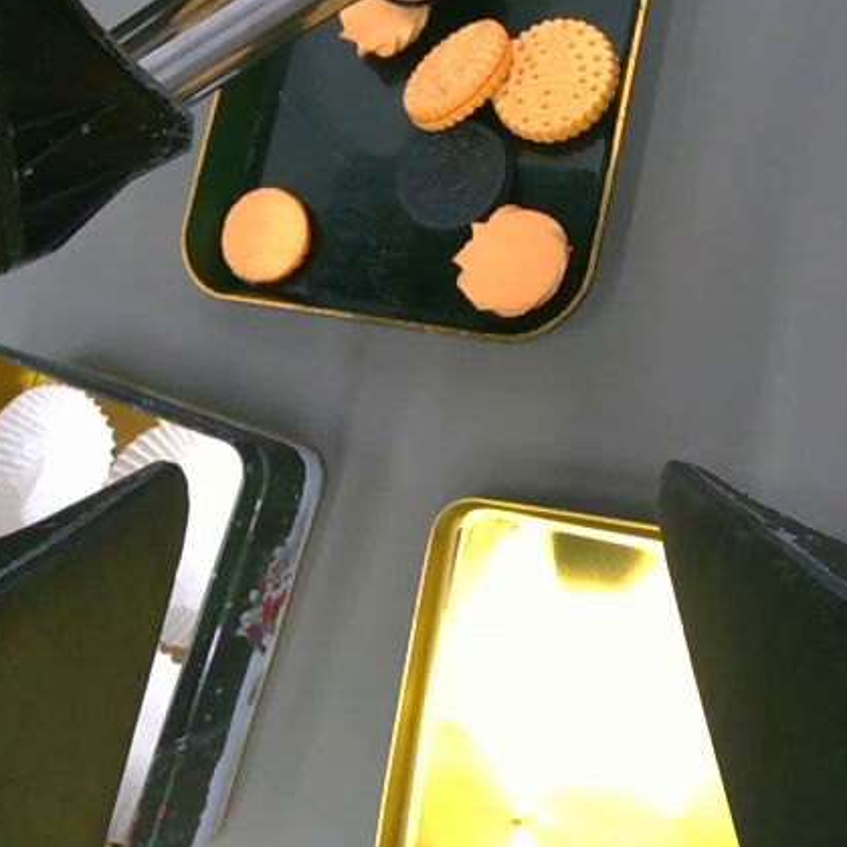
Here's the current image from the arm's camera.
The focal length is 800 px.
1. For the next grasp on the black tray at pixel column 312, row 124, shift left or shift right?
left
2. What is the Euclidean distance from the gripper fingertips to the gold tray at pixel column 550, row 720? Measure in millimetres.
roughly 168 millimetres
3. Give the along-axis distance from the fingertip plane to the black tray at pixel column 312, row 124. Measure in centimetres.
roughly 23.0 centimetres
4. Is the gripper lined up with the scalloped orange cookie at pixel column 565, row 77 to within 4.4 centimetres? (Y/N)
N
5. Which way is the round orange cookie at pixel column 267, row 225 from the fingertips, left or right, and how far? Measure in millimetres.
70 millimetres left
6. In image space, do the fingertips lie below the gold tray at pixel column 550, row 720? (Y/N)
N
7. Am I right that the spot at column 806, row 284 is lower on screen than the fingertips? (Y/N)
N
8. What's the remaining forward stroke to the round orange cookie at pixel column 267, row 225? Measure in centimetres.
roughly 18.7 centimetres
